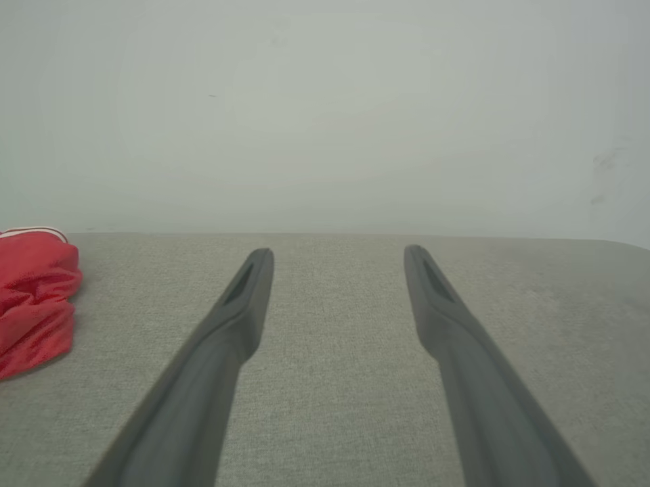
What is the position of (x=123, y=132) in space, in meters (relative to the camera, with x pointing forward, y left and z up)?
(0.563, 0.332, 0.183)

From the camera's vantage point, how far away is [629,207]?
0.741 meters

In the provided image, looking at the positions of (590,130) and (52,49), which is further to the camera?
(590,130)

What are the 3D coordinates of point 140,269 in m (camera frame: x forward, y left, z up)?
(0.370, 0.196, -0.028)

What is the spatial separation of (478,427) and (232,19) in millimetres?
603

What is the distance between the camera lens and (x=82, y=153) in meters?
0.574

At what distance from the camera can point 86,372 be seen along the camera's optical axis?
0.250 m

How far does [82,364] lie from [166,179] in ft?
1.374

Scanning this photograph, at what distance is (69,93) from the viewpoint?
528 mm

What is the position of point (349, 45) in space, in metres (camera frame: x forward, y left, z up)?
(0.529, -0.040, 0.325)

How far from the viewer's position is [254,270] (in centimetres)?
9.6

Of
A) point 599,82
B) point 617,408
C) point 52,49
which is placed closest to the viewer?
point 617,408

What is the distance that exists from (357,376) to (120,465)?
0.723ft

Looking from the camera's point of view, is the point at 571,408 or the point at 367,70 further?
the point at 367,70

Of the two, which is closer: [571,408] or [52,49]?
[571,408]

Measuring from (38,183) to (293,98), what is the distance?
0.464m

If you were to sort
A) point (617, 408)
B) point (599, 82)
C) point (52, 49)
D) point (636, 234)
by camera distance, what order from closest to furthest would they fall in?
1. point (617, 408)
2. point (52, 49)
3. point (599, 82)
4. point (636, 234)

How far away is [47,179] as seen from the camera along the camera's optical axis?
1.935ft

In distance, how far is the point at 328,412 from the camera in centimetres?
23.1

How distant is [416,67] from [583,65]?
340 mm

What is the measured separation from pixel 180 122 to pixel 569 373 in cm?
62.4

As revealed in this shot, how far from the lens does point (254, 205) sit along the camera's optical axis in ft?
2.122

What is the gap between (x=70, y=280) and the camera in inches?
12.22
